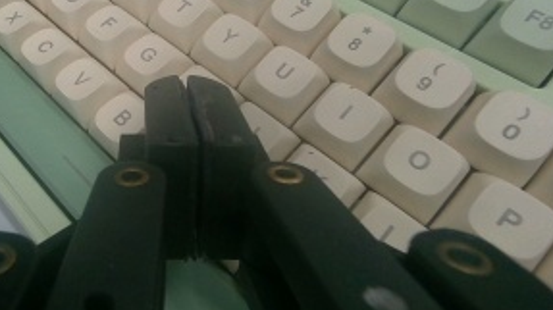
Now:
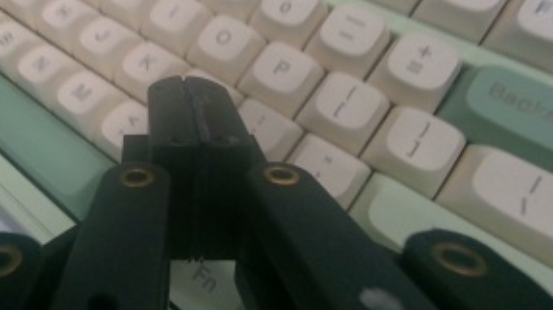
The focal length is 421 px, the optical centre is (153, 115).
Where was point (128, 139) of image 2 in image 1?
on the gripper
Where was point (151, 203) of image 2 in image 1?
on the gripper
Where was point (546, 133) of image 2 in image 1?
out of view
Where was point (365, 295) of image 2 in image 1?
on the gripper
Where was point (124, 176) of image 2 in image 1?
on the gripper
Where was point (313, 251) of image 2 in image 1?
on the gripper
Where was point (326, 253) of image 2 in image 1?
on the gripper
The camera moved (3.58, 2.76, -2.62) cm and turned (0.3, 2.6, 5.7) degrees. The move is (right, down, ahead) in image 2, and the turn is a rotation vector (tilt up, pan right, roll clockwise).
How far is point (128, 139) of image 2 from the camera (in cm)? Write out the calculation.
Same point in image 1: it moves with the camera, so can't triangulate
Depth by eye ≈ 9.1 cm
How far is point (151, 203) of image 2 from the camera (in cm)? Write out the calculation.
Same point in image 1: it moves with the camera, so can't triangulate
Depth by eye ≈ 6.7 cm
